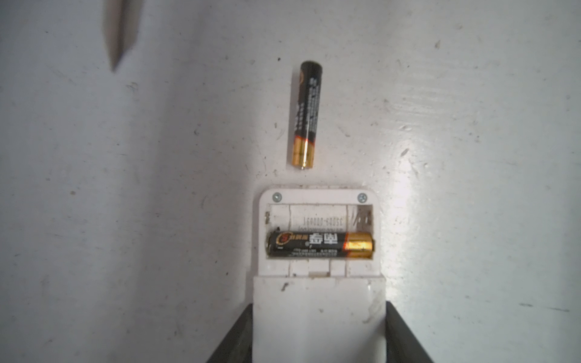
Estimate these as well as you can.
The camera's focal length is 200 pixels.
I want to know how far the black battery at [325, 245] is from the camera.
8.5 centimetres

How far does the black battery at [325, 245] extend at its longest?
4.4 centimetres

